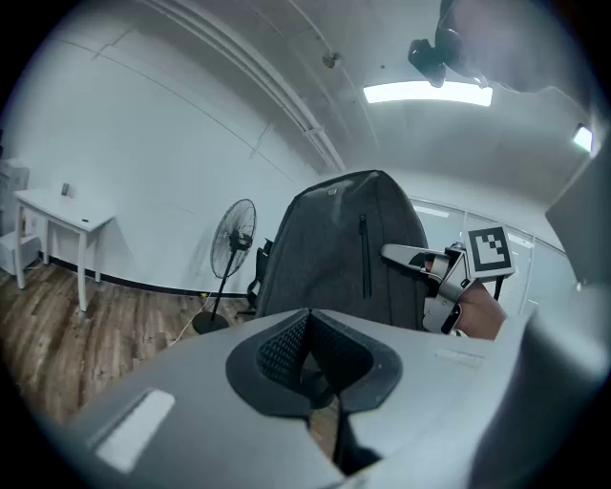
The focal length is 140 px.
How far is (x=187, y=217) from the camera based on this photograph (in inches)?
50.02

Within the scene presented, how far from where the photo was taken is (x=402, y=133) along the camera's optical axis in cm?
165.9

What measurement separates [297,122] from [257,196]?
3.613ft

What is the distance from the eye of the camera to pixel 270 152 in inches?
69.36

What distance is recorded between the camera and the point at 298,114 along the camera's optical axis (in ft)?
4.61

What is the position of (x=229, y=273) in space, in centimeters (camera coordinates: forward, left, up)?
(131.0, 77.2, -30.8)

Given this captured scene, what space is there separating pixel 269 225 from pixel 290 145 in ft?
4.18

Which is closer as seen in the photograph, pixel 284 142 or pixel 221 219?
pixel 221 219

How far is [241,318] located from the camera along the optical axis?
5.450 ft

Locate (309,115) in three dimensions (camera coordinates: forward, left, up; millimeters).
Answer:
(1370, -24, 1498)

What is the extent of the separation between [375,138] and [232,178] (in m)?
1.95

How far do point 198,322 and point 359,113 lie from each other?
3492 mm

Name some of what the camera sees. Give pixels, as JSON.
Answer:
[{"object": "backpack", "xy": [334, 248]}]

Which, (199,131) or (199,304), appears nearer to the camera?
(199,131)

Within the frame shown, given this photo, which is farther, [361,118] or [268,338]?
[361,118]

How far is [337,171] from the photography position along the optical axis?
2343mm

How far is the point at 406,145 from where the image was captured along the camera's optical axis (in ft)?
5.55

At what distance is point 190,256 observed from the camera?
4.566 feet
